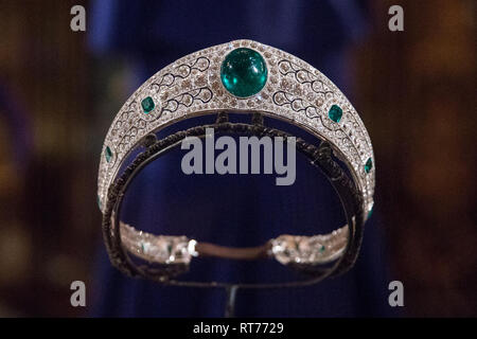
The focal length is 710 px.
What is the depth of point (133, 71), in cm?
54.6
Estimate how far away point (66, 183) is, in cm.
55.0
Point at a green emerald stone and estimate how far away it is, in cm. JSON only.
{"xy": [244, 72], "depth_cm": 42.4}
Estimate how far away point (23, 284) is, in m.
0.550
